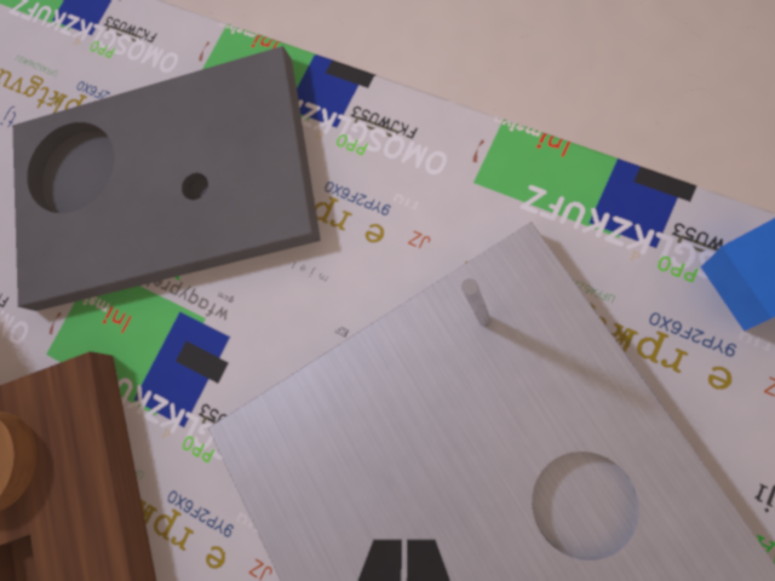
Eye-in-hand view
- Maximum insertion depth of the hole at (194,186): 0.7 cm
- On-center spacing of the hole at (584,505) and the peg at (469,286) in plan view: 7.6 cm
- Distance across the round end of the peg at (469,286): 0.5 cm
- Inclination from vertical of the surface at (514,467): 90 deg
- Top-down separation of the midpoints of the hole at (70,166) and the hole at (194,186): 6.7 cm
